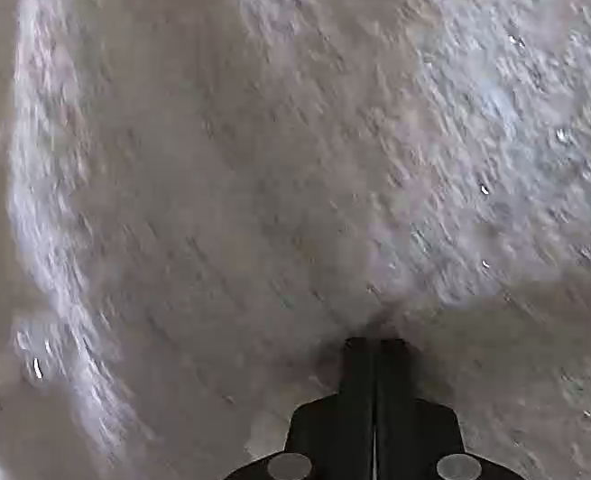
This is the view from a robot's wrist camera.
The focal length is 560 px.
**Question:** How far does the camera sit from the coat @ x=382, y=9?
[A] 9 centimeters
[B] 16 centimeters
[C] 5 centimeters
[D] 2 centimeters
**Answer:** A

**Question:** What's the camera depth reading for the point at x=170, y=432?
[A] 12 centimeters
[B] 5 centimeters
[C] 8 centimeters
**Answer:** A

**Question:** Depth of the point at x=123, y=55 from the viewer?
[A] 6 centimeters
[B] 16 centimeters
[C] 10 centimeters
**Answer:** C

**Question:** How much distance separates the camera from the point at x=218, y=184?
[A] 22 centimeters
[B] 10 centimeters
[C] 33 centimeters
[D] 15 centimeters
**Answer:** B

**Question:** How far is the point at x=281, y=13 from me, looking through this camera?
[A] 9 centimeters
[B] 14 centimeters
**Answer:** A

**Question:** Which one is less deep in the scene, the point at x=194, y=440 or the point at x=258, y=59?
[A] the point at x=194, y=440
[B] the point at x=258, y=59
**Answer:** B

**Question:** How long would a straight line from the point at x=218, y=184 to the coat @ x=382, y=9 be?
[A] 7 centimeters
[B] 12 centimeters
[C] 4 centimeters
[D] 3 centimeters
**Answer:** C

